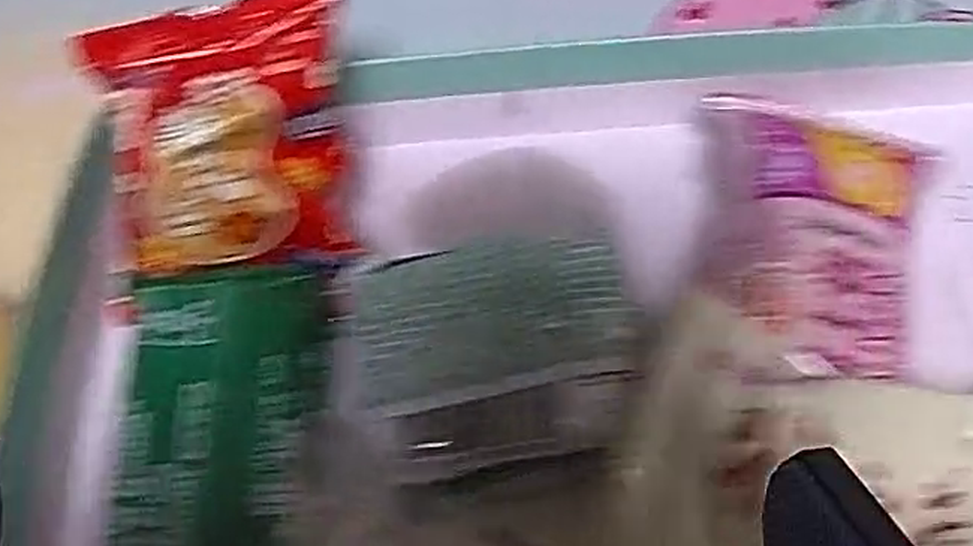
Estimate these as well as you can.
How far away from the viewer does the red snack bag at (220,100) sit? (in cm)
21.4 centimetres.
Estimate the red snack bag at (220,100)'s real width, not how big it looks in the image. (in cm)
5.5 centimetres.
